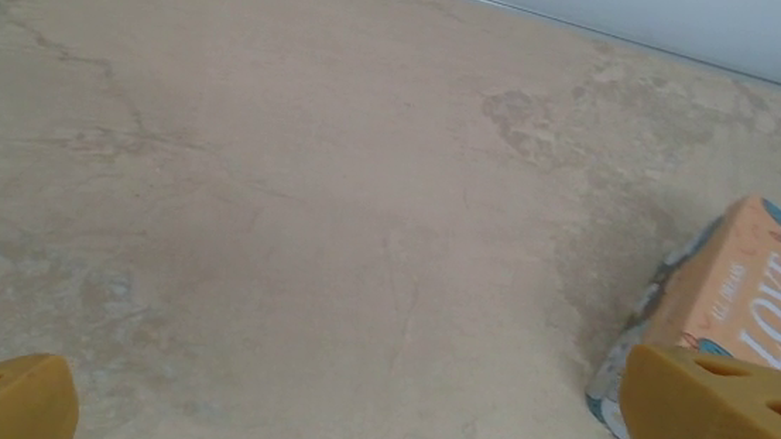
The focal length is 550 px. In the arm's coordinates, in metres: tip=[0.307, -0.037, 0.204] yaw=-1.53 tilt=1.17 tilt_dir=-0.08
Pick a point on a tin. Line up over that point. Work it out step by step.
Tin: pixel (739, 288)
Where the gripper would land: below the image
Error right in the image ≈ 0.259 m
Error up in the image ≈ 0.111 m
Image right, in the arm's axes = (cos(yaw), sin(yaw)) = (cos(-1.53), sin(-1.53)) = (0.041, -0.999)
Image up, in the arm's axes = (-sin(yaw), cos(yaw)) = (0.999, 0.041)
Move = error right · image right + error up · image up = 0.259 · (0.041, -0.999) + 0.111 · (0.999, 0.041) = (0.122, -0.254) m
New position = tip + move = (0.307, -0.037) + (0.122, -0.254) = (0.429, -0.291) m
Length of the move = √(0.122² + (-0.254)²) = 0.282 m
Already lined up (within 0.02 m)? 0.282 ≥ 0.02, so no
